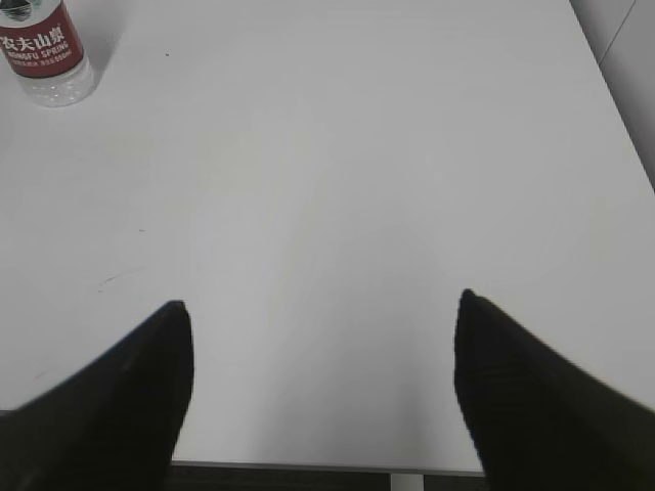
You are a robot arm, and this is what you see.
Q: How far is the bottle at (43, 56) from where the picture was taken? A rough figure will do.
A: 16in
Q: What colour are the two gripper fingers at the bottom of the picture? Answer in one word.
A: Black
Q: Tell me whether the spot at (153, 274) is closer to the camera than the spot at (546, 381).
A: no
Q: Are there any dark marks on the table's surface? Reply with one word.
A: Yes
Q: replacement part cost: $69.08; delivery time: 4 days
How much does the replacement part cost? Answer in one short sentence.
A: The replacement part costs $69.08.
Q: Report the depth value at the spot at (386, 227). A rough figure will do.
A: 15in
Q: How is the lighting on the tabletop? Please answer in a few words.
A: Soft and fairly even
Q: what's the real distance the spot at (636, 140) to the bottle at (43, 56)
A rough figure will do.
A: 20in
